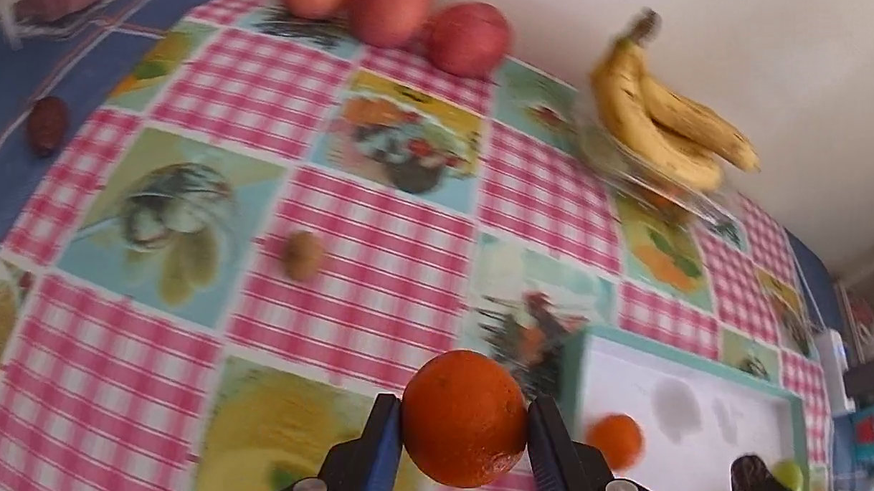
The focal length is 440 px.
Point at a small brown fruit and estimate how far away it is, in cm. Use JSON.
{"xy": [302, 259], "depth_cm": 22.0}
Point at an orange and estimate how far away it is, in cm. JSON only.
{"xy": [462, 408], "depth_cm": 10.9}
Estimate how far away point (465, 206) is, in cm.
29.8
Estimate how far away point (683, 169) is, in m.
0.34
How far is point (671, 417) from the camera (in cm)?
29.1
